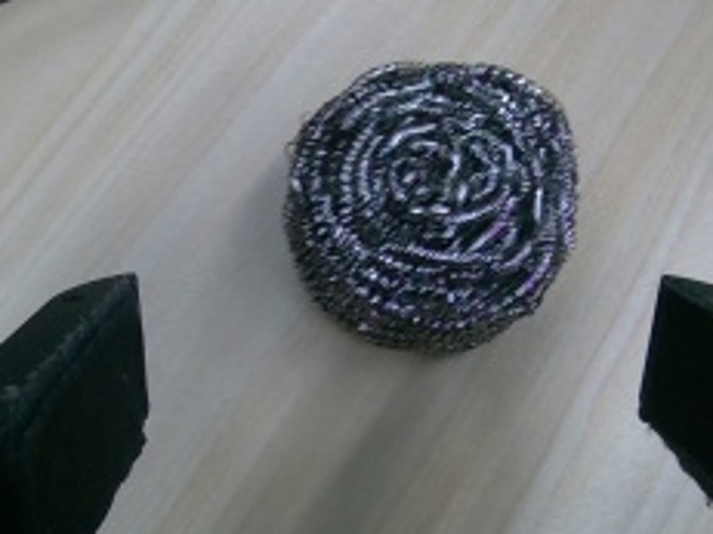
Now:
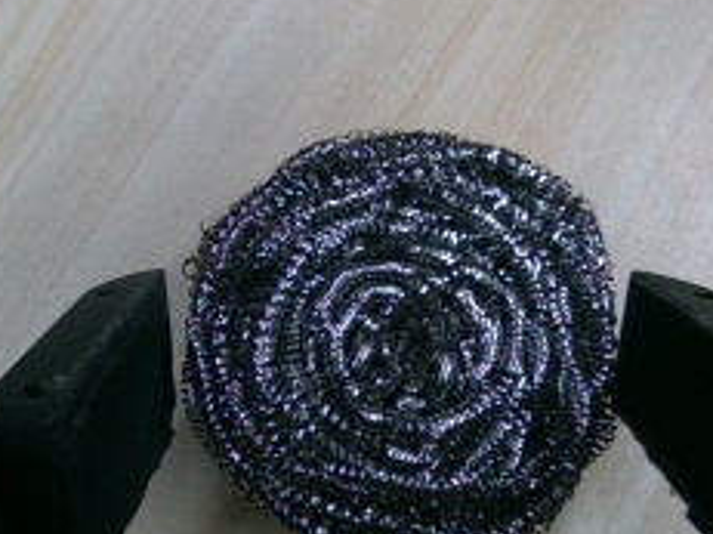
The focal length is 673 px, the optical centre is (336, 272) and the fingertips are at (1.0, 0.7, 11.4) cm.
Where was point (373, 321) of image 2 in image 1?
[417, 160]
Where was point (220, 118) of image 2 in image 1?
[305, 79]
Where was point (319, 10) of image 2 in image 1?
[379, 12]
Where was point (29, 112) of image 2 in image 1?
[168, 68]
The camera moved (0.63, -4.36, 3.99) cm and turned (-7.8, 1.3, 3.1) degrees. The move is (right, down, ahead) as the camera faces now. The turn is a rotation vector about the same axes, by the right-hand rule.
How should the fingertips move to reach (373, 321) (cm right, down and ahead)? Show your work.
Match in image 1: (417, 160)
Lens distortion: small
With the camera's turn undone = (417, 160) rotated by (7.8, -1.3, -3.1) degrees = (395, 59)
Parallax in y = 59 - 321 = -262 px
Pixels from centre = 59 - 272 = -213 px
Depth = (focal length · move down - pixels from centre · move ahead) / parallax = (673 · (-4.36) - (-213) · 3.99) / (-262) = (-2934.28 - (-849.87)) / (-262) = -2084.41 / (-262) = 8.0 cm
Right of the camera = (x - centre x) · depth / focal length = (373 - 336) · 8.0 / 673 = 0.4 cm
Down from the camera = (y - centre y) · depth / focal length = (321 - 272) · 8.0 / 673 = 0.6 cm
From the fingertips = (right, down, depth) - fingertips = (0.4, 0.6, 8.0) - (1.0, 0.7, 11.4) = (-0.6, -0.1, -3.4) cm
Between the fingers? maybe
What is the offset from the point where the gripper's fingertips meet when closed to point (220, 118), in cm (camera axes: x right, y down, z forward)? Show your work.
Match in image 1: (305, 79)
Lens distortion: small
With the camera's turn undone = (305, 79) rotated by (7.8, -1.3, -3.1) degrees = (274, -23)
Parallax in y = -23 - 118 = -141 px
Pixels from centre = -23 - 272 = -295 px
Depth = (focal length · move down - pixels from centre · move ahead) / parallax = (673 · (-4.36) - (-295) · 3.99) / (-141) = (-2934.28 - (-1177.05)) / (-141) = -1757.23 / (-141) = 12.5 cm
Right of the camera = (x - centre x) · depth / focal length = (220 - 336) · 12.5 / 673 = -2.2 cm
Down from the camera = (y - centre y) · depth / focal length = (118 - 272) · 12.5 / 673 = -2.9 cm
From the fingertips = (right, down, depth) - fingertips = (-2.2, -2.9, 12.5) - (1.0, 0.7, 11.4) = (-3.2, -3.6, 1.1) cm
Between the fingers? no
